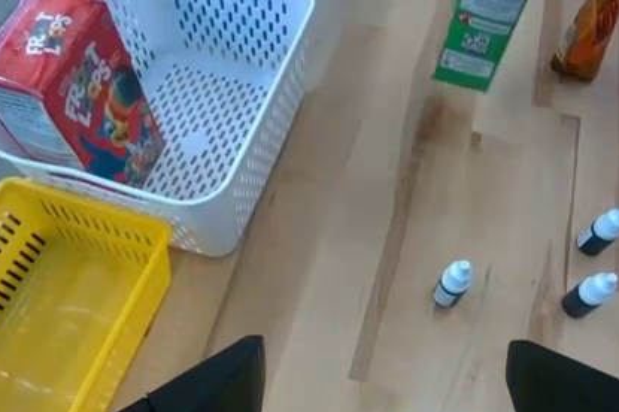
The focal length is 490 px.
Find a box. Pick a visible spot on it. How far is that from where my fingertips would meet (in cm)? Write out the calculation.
Where the fingertips would meet: at (389, 358), depth ≈ 11.0 cm
Box: at (49, 72), depth ≈ 23.5 cm
Ahead = object depth − fingertip depth = 23.5 − 11.0 = 12.5 cm
Right of the fingertips ≈ -15.5 cm
Down from the fingertips ≈ -11.8 cm
Straight-line distance = √(ahead² + right² + down²) = √(12.5² + (-15.5)² + (-11.8)²) = 23.1 cm
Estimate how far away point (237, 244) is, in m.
0.34
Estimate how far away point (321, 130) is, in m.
0.39
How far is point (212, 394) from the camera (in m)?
0.08
